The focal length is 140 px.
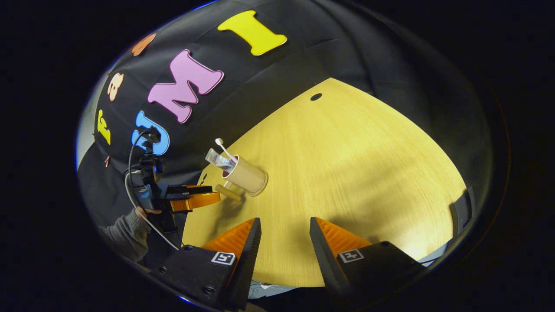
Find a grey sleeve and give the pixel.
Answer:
[123, 234]

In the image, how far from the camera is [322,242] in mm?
90

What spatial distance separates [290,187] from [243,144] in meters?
0.47

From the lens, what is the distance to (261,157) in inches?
18.90

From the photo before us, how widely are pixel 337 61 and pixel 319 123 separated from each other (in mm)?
437

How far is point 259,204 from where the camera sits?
33.7cm

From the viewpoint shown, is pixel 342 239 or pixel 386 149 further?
pixel 386 149

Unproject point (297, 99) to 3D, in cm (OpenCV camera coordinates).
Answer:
(8.9, -31.5, 58.1)

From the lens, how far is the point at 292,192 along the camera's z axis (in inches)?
11.38

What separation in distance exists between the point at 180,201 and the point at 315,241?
0.29 metres

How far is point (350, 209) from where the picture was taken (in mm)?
179

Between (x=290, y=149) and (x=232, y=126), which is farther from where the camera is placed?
(x=232, y=126)

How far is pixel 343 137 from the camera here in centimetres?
27.5

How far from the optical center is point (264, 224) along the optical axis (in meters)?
0.28

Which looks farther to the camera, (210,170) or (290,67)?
(210,170)

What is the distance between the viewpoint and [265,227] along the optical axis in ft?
0.91

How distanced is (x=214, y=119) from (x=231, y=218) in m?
0.55

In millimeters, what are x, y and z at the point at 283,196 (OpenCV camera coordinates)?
(12, 93, 298)
